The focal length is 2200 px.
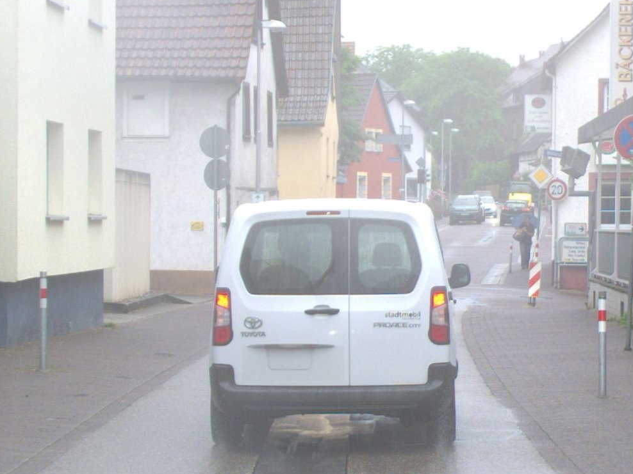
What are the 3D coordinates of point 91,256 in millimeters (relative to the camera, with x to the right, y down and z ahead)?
(-3079, 263, 30210)

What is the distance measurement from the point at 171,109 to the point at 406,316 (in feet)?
121

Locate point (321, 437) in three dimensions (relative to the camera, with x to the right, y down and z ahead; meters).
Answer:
(0.04, 1.37, 15.02)

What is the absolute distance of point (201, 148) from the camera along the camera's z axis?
168ft

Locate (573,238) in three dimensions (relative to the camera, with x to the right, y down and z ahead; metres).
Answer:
(6.87, 0.04, 58.46)

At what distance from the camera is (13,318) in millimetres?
26810

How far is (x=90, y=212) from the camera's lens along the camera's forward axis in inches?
1182

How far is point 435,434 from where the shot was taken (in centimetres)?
1537

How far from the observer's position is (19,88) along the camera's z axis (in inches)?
1048

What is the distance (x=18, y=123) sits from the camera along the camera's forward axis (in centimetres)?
2665

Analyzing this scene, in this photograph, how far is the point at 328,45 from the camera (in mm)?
68677

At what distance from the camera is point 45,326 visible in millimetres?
27799

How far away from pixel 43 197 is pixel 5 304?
1371mm

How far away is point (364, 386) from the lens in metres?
15.0

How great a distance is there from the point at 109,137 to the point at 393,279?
58.8 feet
